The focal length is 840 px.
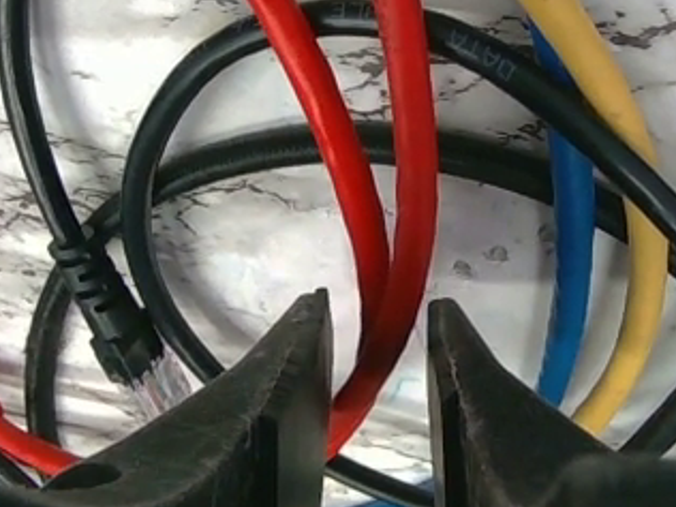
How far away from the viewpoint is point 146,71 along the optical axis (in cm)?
14.3

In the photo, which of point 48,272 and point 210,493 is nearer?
point 210,493

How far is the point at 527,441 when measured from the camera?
0.08 meters

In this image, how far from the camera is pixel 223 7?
0.430 feet

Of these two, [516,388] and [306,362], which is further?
[306,362]

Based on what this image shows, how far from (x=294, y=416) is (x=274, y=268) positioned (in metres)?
0.06

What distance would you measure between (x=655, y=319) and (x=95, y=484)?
98 millimetres

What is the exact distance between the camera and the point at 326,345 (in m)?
0.14

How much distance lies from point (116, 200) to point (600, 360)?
0.323 ft

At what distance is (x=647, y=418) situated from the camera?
169 millimetres

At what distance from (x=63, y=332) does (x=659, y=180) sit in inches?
5.65

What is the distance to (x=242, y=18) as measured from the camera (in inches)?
5.14

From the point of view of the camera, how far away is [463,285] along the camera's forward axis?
0.16 meters

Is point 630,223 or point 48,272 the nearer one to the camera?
point 630,223

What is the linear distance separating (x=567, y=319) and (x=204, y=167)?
0.227ft

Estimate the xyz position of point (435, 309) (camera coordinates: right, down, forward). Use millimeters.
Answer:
(16, 9, 137)

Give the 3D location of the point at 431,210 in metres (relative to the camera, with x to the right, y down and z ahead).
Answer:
(0.013, -0.006, 0.117)

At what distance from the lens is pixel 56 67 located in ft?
0.48

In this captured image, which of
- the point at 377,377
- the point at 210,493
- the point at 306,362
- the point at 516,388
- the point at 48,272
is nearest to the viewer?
the point at 210,493

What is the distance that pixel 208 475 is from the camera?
7.6cm

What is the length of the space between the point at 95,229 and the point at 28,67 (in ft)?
0.12

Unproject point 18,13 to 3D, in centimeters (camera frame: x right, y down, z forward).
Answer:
(-5.1, -3.9, 13.8)

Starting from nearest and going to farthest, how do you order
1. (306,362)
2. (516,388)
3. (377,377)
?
(516,388) → (306,362) → (377,377)
